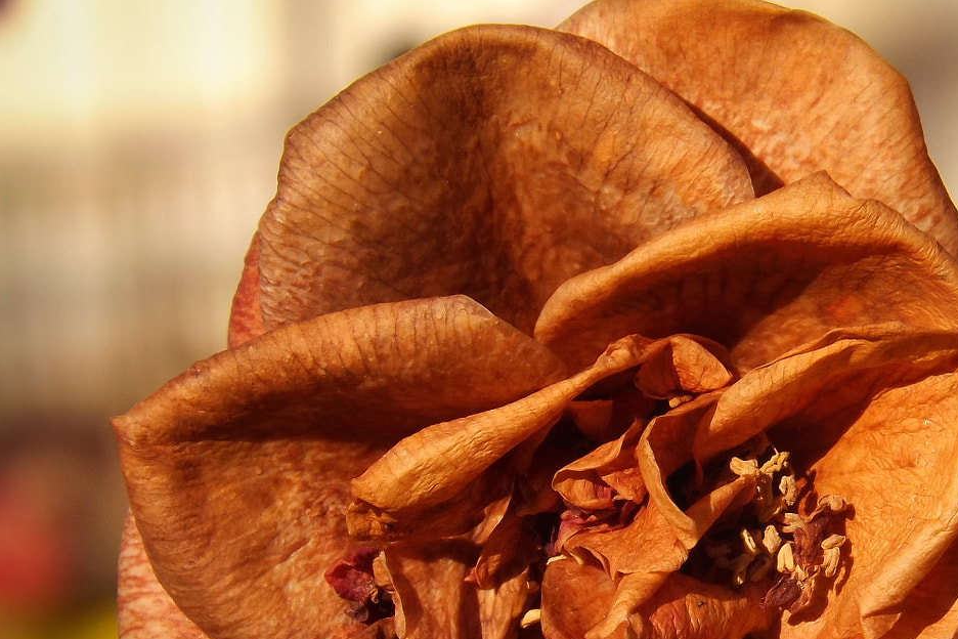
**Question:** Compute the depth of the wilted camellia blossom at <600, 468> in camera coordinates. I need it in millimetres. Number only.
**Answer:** 129

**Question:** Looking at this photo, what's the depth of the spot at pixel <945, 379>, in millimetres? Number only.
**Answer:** 126

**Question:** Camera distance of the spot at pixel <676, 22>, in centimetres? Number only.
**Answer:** 13.7

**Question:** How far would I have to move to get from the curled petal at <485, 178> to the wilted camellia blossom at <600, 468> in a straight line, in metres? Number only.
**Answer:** 0.022

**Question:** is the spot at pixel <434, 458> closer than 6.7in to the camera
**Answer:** Yep

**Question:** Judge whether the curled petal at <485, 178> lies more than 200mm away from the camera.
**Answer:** Nope

